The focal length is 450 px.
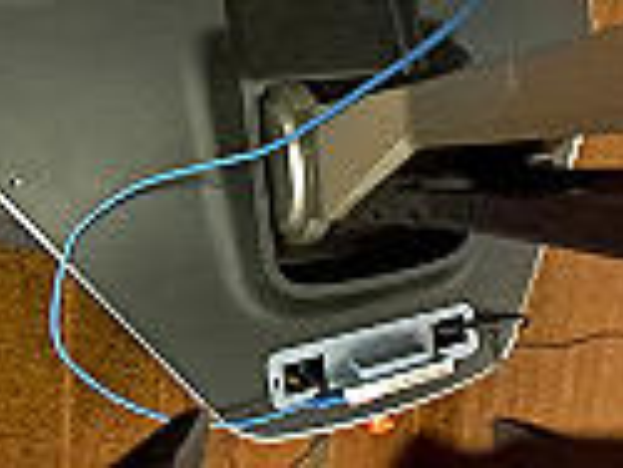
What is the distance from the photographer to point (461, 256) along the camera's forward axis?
0.434 meters

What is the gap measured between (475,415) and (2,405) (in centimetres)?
85.9

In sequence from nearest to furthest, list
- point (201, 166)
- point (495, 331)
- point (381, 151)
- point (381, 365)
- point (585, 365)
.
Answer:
point (381, 151)
point (201, 166)
point (381, 365)
point (495, 331)
point (585, 365)

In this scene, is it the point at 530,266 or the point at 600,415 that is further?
the point at 600,415

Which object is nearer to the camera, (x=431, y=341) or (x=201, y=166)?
(x=201, y=166)

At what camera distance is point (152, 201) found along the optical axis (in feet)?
1.123

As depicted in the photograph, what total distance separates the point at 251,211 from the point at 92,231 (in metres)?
0.123

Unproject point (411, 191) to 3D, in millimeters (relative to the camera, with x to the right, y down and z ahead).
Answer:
(54, -23, 253)

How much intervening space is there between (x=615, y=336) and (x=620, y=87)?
1.151 metres

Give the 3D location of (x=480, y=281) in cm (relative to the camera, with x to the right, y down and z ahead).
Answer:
(17.3, 4.9, 48.2)

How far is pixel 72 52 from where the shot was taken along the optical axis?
0.328 metres

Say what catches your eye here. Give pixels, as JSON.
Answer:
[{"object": "blue cable", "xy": [107, 206]}]

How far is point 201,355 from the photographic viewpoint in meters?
0.370

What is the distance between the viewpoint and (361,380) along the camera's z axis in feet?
1.320

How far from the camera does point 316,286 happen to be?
1.247 feet

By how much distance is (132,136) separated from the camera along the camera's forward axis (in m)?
0.342

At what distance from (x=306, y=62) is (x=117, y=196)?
0.215 m

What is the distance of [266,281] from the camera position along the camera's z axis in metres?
0.375
